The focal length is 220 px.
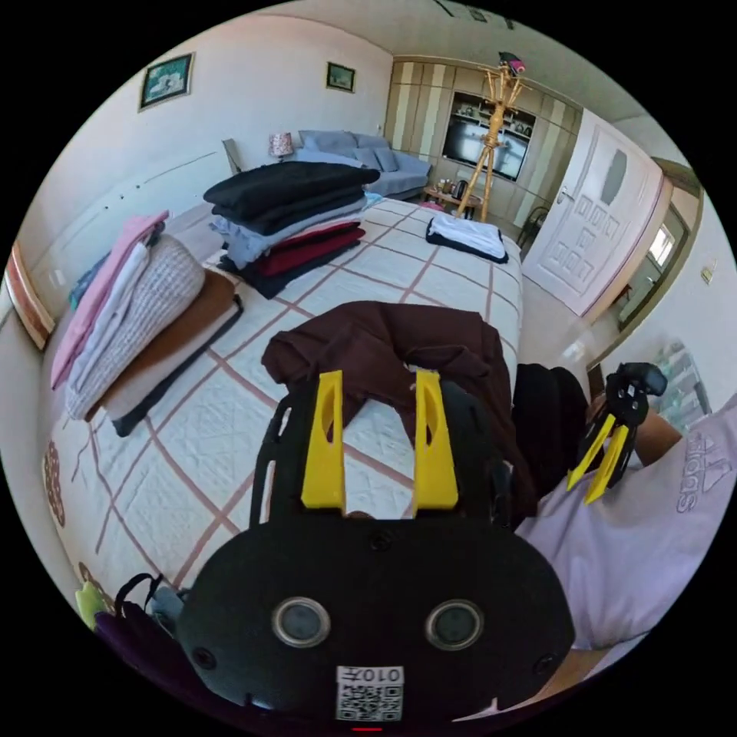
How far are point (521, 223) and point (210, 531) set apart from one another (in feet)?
13.817

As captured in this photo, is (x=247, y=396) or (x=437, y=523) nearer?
(x=437, y=523)

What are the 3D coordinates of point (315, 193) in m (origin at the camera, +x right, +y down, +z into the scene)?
(-0.117, -0.376, 0.340)

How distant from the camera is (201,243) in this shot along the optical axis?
640mm

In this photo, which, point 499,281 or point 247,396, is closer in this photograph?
point 247,396

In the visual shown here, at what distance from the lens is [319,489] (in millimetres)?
65

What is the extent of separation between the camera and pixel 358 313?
1.270 feet

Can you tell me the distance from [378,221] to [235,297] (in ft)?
2.117

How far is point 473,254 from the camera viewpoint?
2.149 ft

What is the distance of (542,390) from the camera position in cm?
42.2

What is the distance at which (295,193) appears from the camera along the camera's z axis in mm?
311

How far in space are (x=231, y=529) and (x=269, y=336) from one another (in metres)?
0.339

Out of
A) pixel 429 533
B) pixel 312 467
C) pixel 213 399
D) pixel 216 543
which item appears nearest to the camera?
pixel 429 533

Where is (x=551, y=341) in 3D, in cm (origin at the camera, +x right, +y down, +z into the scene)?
(151.5, -29.6, 143.2)

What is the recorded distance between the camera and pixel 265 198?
10.89 inches

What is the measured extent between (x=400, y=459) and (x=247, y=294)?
497mm

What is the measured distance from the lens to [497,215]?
2513 millimetres

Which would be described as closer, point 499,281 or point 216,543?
point 216,543

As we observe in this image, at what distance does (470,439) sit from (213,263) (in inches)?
31.85

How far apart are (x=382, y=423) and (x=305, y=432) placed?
239 mm

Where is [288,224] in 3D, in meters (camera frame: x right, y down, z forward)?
(-0.168, -0.305, 0.352)

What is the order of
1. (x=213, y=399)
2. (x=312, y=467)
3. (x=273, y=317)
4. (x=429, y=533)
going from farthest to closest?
(x=273, y=317) > (x=213, y=399) > (x=312, y=467) > (x=429, y=533)

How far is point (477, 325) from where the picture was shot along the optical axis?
0.444 meters
